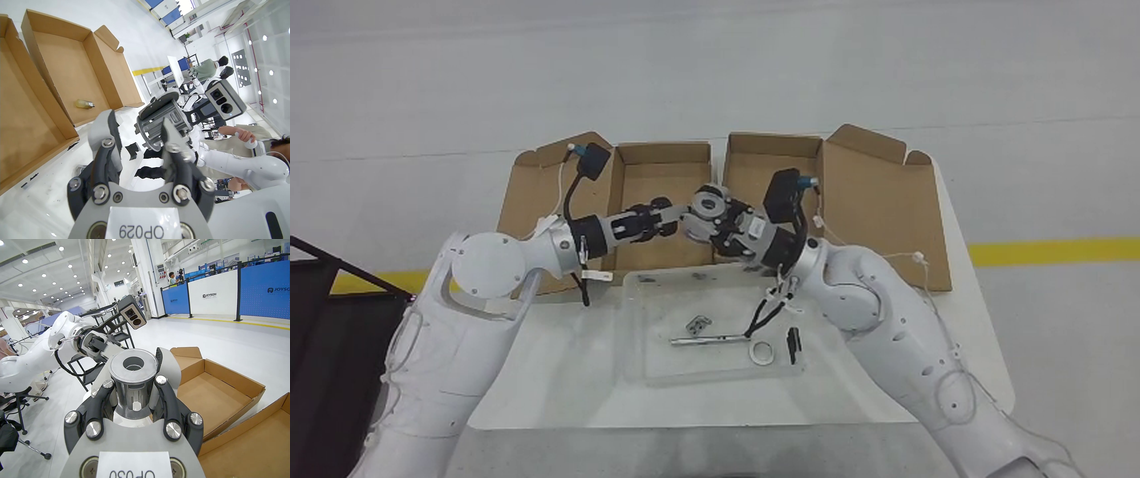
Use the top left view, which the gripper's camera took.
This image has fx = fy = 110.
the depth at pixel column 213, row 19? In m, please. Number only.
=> 5.10
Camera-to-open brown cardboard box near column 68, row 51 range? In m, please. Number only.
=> 0.36
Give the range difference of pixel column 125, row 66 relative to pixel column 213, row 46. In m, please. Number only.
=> -5.16
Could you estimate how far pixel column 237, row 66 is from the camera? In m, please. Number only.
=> 5.49
